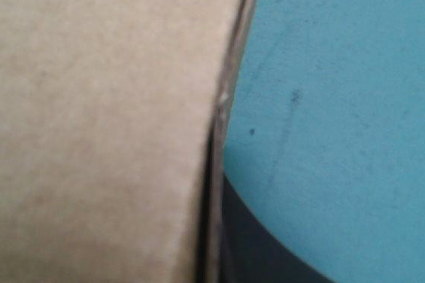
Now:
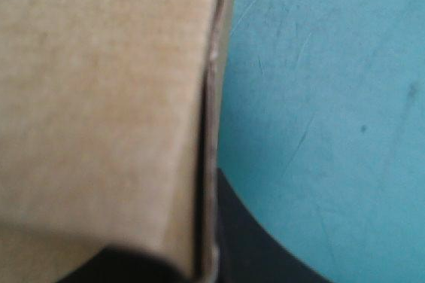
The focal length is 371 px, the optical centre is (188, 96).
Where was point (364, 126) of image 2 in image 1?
[253, 129]
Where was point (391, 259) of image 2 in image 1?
hidden
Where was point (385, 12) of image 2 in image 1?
[268, 34]
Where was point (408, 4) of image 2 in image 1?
[286, 27]
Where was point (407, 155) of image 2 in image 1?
[294, 155]
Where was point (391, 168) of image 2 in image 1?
[280, 168]
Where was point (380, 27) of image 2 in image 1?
[264, 46]
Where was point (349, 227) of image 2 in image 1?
hidden
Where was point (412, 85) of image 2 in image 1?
[294, 92]
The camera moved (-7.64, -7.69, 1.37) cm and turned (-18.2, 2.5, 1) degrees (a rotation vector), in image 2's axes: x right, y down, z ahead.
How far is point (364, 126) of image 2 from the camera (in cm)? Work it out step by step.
Same point in image 1: (253, 129)
Lens distortion: small
With the camera's turn undone = (253, 129) rotated by (18.2, -2.5, -1) degrees = (237, 9)
Parallax in x = 237 - 364 = -127 px
Pixels from centre = 237 - 188 = 49 px
Depth = (focal length * move right - pixels from centre * move ahead) / parallax = (371 * (-7.64) - 49 * 1.37) / (-127) = (-2834.44 - 67.13) / (-127) = -2901.57 / (-127) = 22.8 cm
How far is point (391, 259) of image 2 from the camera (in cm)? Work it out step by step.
Same point in image 1: hidden, so can't triangulate
Depth: about 23.1 cm
